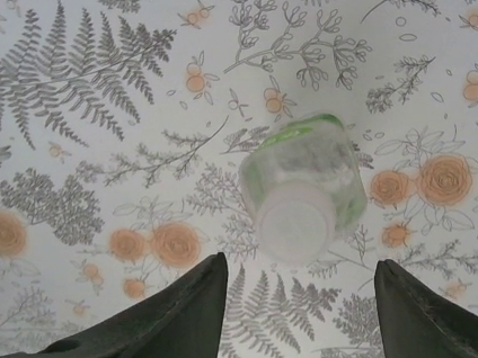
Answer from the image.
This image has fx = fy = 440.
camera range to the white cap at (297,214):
7 in
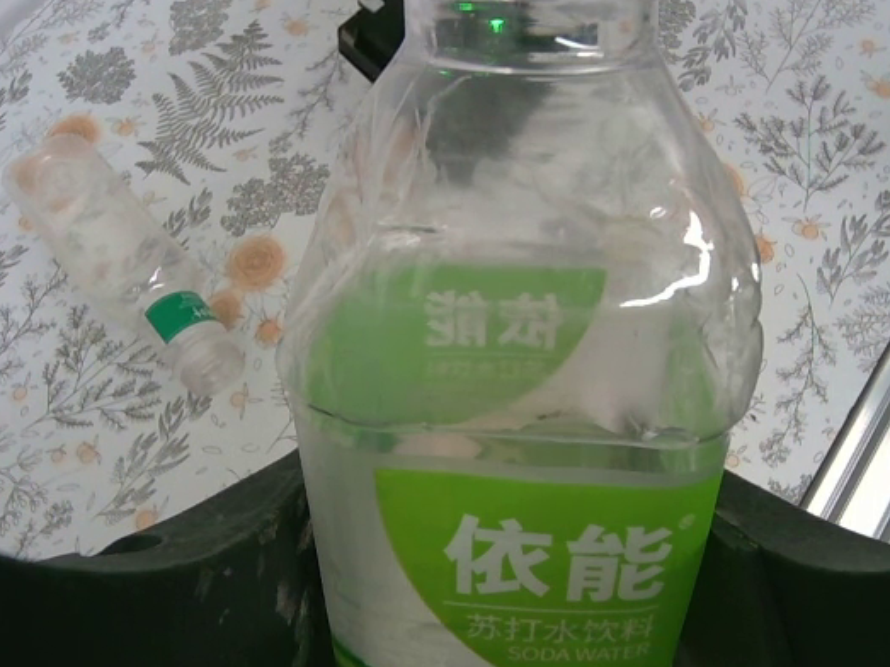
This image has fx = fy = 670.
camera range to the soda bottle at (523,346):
3 in
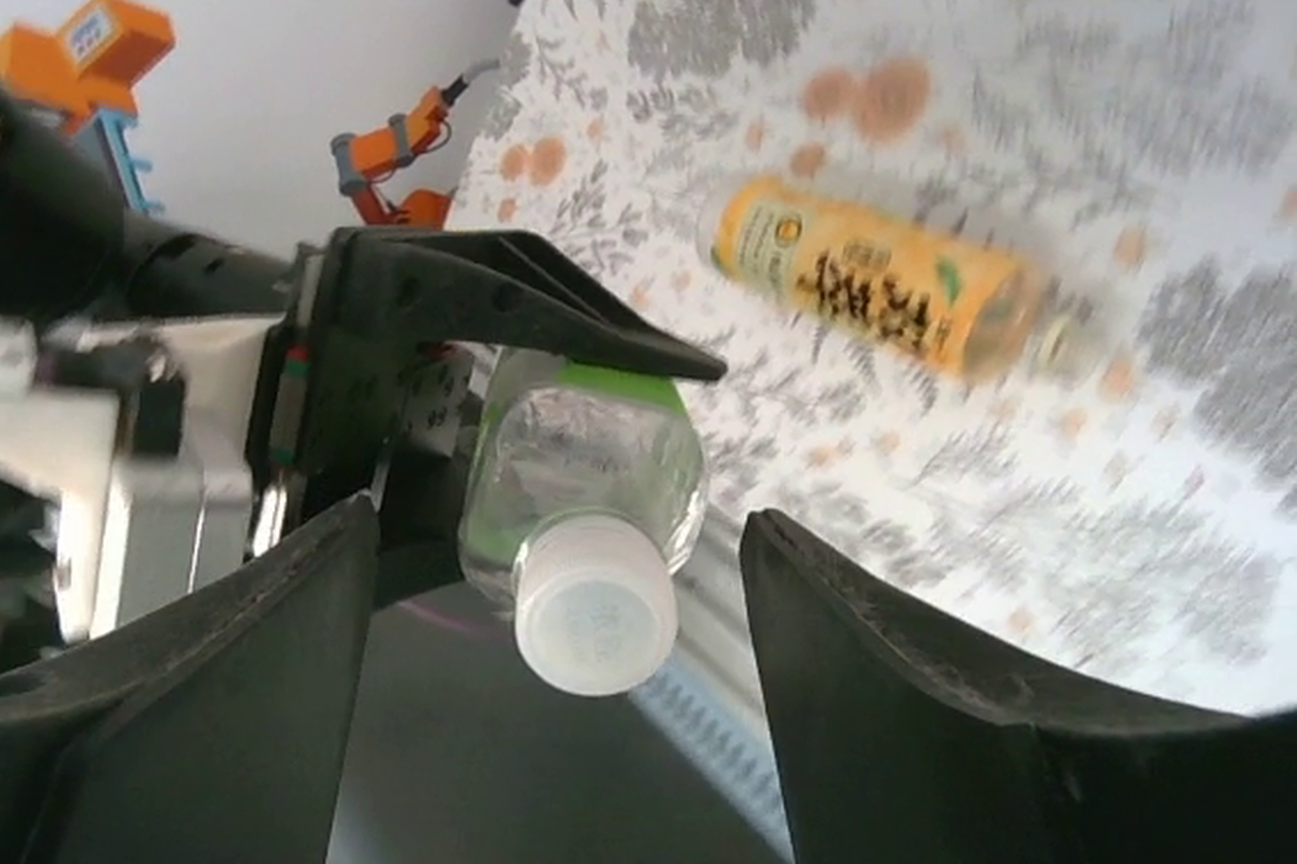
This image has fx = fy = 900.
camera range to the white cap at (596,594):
7 in
